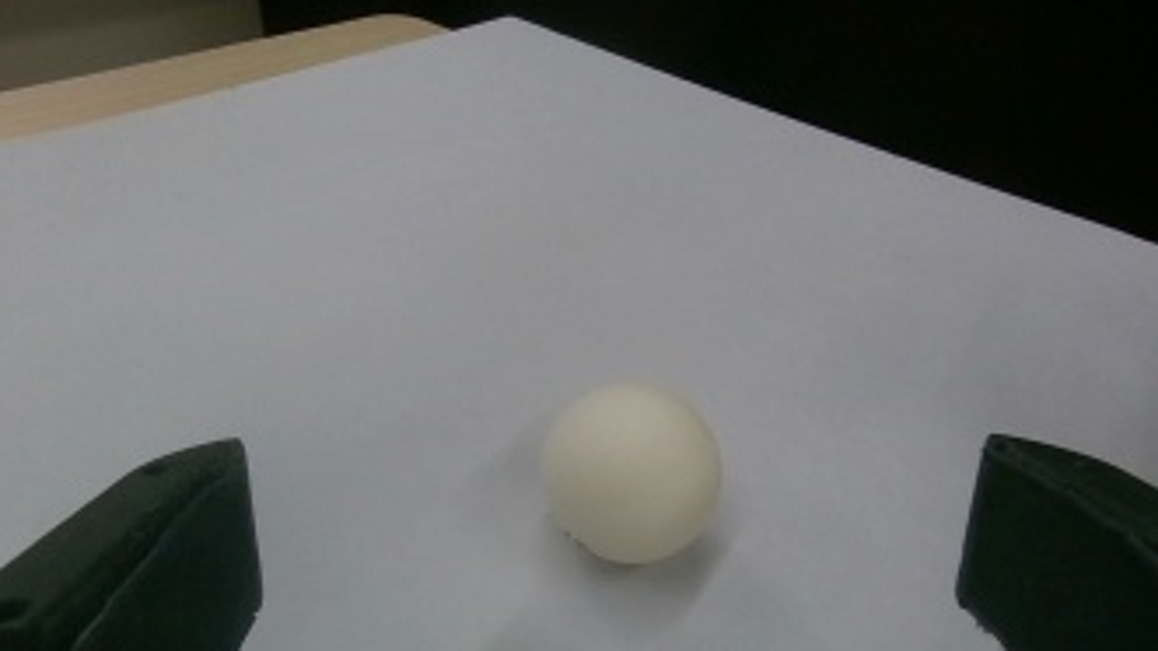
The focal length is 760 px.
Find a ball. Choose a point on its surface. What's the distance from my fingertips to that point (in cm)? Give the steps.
Where the fingertips would meet: at (596, 470), depth ≈ 11.4 cm
Ball: at (631, 474), depth ≈ 15.4 cm
Forward = object depth − fingertip depth = 15.4 − 11.4 = 4.0 cm
Right of the fingertips ≈ 1.1 cm
Down from the fingertips ≈ 0.3 cm
Distance = √(forward² + right² + down²) = √(4.0² + 1.1² + 0.3²) = 4.2 cm
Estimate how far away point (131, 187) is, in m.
0.28
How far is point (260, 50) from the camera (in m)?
0.45
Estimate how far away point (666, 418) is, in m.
0.16
